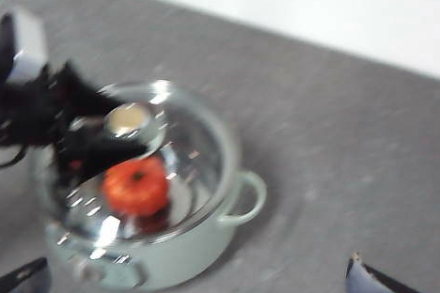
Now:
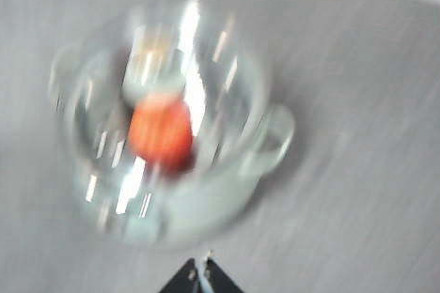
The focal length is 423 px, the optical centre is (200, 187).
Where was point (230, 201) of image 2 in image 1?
[207, 256]
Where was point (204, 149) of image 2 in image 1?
[179, 203]
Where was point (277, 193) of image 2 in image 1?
[252, 246]
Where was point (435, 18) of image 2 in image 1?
[390, 78]
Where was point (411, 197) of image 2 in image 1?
[379, 248]
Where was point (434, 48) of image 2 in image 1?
[391, 106]
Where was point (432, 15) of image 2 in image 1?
[388, 76]
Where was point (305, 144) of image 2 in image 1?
[276, 196]
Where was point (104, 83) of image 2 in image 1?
hidden
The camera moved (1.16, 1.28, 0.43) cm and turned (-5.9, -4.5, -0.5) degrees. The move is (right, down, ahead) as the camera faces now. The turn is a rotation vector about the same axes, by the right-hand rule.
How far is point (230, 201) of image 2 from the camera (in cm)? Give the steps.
In image 1: (207, 256)
Lens distortion: small
With the camera's turn undone = (207, 256) rotated by (5.9, 4.5, 0.5) degrees = (240, 212)
Shift in y = 212 - 201 = 11 px
Pixels from centre = 212 - 187 = 25 px
Depth = (focal length × move down - pixels from centre × move ahead) / shift = (423 × 1.28 - 25 × 0.43) / 11 = (541.44 - 10.75) / 11 = 530.69 / 11 = 48.2 cm
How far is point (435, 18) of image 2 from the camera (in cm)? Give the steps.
In image 1: (390, 78)
Lens distortion: small
With the camera's turn undone = (390, 78) rotated by (5.9, 4.5, 0.5) degrees = (440, 26)
Shift in y = 26 - 18 = 8 px, too small to triangulate
Depth by eye ≈ 68.9 cm
